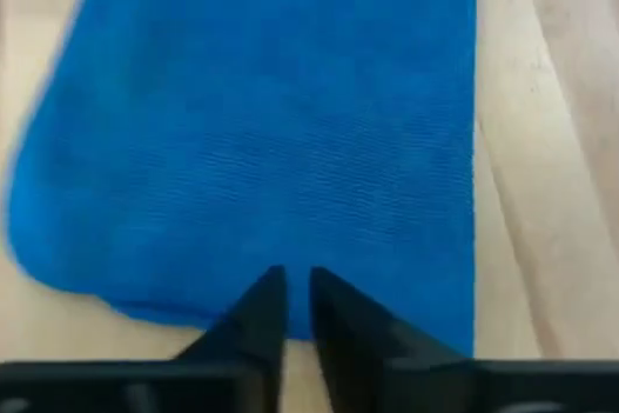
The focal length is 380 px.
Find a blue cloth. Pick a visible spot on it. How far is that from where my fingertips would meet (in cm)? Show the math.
Where the fingertips would meet: pixel (299, 282), depth ≈ 11.0 cm
Blue cloth: pixel (249, 140), depth ≈ 13.1 cm
Forward = object depth - fingertip depth = 13.1 - 11.0 = 2.1 cm
Right of the fingertips ≈ -1.5 cm
Down from the fingertips ≈ -4.5 cm
Straight-line distance = √(forward² + right² + down²) = √(2.1² + (-1.5)² + (-4.5)²) = 5.2 cm
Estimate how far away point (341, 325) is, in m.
0.075
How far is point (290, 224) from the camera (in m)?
0.127
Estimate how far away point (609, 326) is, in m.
0.143
